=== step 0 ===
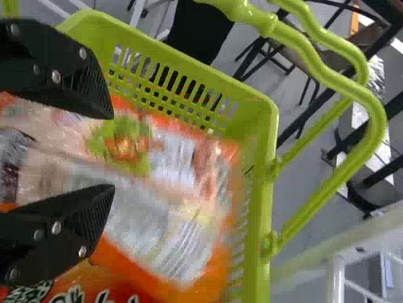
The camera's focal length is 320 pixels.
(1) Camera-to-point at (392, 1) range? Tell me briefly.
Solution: Roughly 0.84m.
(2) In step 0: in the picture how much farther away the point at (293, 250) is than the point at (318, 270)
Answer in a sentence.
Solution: It's 1.27m farther away.
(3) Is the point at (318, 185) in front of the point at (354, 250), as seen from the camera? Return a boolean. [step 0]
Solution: false
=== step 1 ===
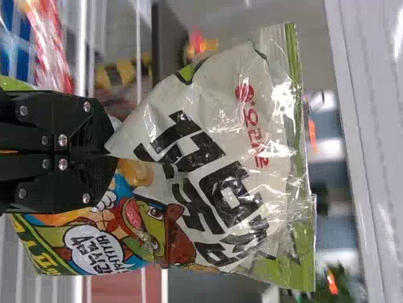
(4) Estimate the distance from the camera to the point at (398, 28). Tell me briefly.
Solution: 0.31m.
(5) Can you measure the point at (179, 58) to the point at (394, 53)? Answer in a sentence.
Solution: It's about 1.06m.
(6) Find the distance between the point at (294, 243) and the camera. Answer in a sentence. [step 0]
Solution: It's roughly 1.53m from the lens.
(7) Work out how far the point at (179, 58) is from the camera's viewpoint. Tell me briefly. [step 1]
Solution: Around 1.29m.
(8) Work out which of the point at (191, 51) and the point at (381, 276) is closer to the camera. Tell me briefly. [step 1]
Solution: the point at (381, 276)
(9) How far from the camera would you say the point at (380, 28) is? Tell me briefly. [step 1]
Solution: Close to 0.31m.
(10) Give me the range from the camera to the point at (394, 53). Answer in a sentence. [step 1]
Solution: I'd estimate 0.30m.
